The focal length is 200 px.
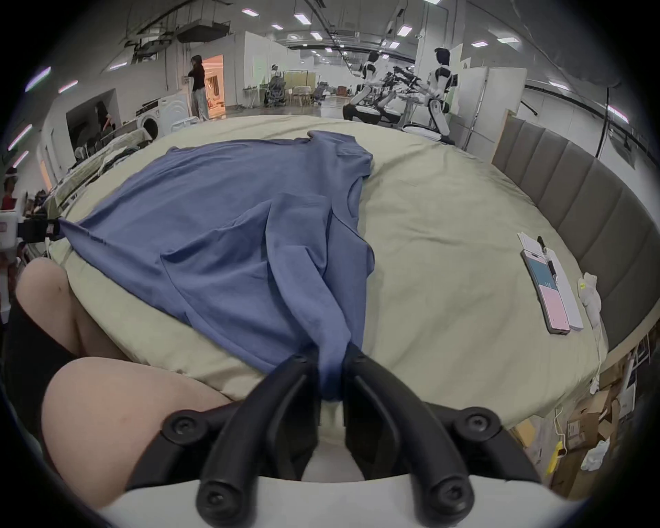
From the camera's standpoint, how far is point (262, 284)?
0.140 m

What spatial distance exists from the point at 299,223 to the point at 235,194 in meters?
0.124

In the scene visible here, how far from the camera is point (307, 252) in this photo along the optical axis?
0.501ft

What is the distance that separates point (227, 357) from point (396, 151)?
591mm

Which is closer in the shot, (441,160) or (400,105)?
(441,160)

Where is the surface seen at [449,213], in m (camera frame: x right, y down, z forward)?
(0.198, -0.084, 0.279)

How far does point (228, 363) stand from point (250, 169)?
30.9cm

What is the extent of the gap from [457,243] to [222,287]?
27.4 cm

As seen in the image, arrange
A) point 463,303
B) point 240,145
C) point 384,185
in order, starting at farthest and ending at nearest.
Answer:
point 240,145
point 384,185
point 463,303

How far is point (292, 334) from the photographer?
0.118m

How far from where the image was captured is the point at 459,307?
6.43 inches

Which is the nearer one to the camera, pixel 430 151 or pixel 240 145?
pixel 240 145

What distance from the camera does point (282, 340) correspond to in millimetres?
117

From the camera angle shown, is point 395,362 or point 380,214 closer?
point 395,362

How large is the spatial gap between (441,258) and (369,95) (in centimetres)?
428.8

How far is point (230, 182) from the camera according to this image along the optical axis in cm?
26.7

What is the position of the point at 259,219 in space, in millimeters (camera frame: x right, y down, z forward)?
(-66, -42, 174)

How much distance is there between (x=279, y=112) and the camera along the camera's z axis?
13.654 ft

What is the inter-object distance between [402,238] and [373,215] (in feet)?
0.157

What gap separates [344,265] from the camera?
153 mm

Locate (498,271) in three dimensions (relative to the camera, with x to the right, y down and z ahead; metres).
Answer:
(0.230, 0.010, 0.203)

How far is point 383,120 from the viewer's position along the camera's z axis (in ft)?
12.273

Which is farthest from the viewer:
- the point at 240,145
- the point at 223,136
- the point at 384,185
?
the point at 223,136
